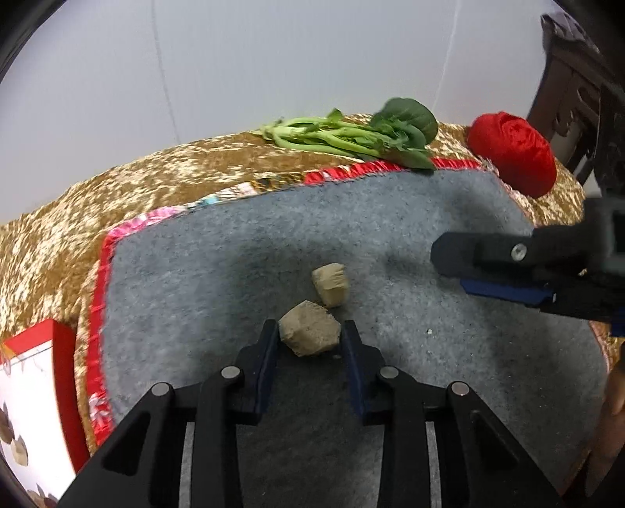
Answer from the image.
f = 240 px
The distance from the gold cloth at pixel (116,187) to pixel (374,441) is 12 in.
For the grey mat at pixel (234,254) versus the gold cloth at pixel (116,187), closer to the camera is the grey mat.
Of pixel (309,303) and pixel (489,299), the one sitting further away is pixel (489,299).
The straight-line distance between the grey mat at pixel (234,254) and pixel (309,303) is 2 in.
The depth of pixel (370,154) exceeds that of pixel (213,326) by 3 in.
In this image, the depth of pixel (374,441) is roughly 4 in.
